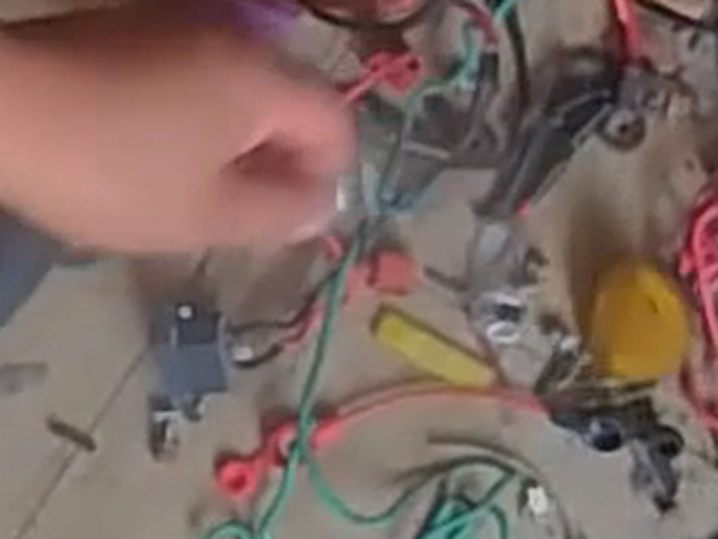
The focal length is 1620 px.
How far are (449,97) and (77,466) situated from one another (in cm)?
19.0

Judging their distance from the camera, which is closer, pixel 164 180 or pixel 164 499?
pixel 164 180

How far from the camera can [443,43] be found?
60.8 cm

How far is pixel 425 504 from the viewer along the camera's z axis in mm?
576

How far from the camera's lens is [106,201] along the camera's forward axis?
18.39 inches

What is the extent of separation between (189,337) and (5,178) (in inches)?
5.47

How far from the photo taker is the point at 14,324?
0.601m

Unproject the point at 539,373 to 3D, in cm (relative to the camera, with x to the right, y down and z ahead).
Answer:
(6.5, 3.8, 58.2)

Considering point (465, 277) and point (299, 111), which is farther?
point (465, 277)

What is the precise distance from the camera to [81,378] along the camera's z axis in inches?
23.57

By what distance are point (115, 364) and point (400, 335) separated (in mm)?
103

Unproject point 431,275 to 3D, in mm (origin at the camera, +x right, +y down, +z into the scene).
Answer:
(27, 2, 595)

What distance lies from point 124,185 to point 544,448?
0.190m

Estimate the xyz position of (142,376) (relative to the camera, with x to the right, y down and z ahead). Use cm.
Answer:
(-7.7, 3.8, 59.5)

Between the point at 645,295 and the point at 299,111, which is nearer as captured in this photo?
the point at 299,111

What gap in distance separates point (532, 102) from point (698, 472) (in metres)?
0.148

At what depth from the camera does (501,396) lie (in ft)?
1.905

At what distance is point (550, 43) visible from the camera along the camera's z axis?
23.92 inches

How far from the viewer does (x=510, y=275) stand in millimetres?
584

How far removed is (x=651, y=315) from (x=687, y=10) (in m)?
0.123

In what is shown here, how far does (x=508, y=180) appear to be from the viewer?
1.950ft
